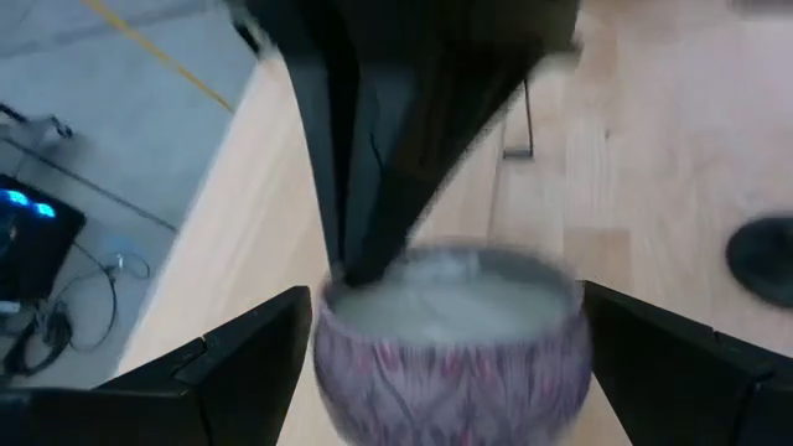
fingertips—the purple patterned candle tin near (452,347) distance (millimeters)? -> 29 millimeters, roughly.
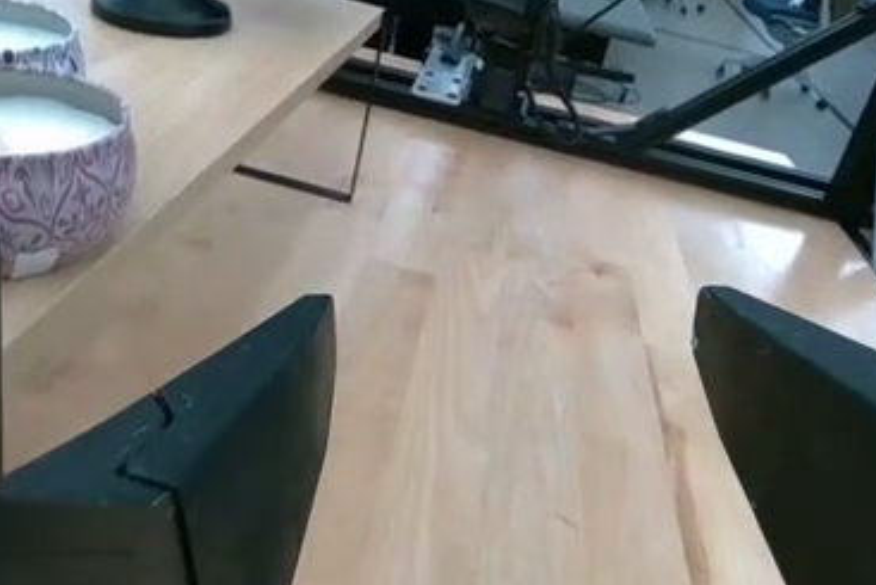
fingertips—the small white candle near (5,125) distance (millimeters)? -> 152 millimeters, roughly.
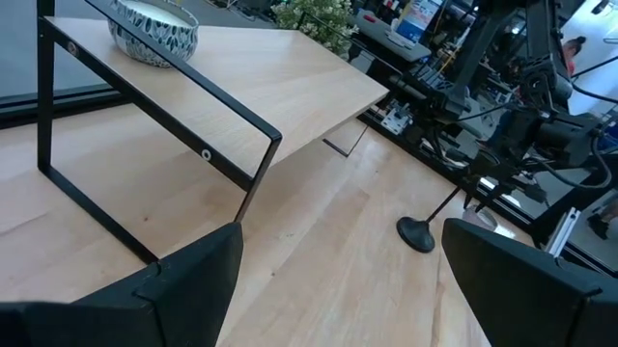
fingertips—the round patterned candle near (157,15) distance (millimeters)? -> 215 millimeters, roughly.
